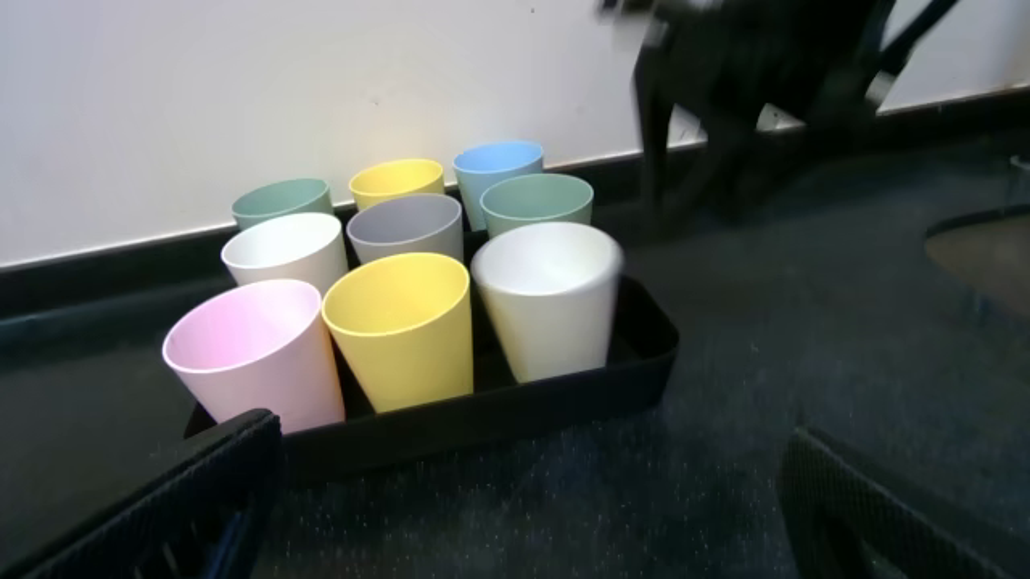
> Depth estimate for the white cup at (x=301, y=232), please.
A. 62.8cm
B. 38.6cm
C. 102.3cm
B. 38.6cm
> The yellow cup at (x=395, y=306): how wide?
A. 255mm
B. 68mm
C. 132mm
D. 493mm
B. 68mm
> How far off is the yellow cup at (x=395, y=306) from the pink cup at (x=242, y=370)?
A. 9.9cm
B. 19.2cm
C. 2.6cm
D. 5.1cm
A. 9.9cm
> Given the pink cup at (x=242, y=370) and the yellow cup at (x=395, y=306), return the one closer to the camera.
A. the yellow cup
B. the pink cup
B. the pink cup
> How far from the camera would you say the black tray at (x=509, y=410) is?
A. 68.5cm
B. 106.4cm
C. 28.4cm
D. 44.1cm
C. 28.4cm
